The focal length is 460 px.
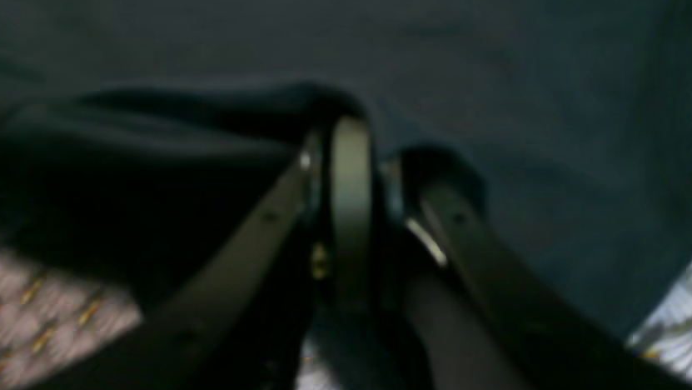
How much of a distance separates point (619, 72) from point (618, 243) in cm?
8.1

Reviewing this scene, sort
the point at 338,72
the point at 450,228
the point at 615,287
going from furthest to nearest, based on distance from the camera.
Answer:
the point at 338,72
the point at 615,287
the point at 450,228

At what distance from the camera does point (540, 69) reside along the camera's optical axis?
0.20 meters

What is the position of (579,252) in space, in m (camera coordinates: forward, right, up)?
(0.168, 0.088, -0.022)

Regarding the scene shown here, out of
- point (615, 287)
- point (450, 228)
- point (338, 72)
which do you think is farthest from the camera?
point (338, 72)

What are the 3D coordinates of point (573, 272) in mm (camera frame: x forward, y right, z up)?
(167, 85, -28)

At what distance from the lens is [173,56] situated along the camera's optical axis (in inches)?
9.57

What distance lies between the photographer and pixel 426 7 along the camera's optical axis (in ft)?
0.71

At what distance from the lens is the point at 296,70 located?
22.5 cm

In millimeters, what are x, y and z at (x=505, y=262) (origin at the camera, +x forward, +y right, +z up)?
(69, 24, -10)

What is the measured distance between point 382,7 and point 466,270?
0.614ft

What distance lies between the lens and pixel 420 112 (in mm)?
201

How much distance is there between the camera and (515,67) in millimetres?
199

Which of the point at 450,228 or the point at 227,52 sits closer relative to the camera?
the point at 450,228

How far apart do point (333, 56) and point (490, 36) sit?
7.5 cm

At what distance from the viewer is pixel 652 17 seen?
7.85 inches

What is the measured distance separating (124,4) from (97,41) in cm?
2.6

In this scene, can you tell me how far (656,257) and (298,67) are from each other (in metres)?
0.18

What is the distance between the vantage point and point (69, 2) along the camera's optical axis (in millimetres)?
271

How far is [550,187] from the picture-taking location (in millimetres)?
177

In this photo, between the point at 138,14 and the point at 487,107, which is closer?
the point at 487,107

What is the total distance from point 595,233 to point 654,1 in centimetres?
11.9

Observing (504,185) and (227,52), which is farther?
(227,52)
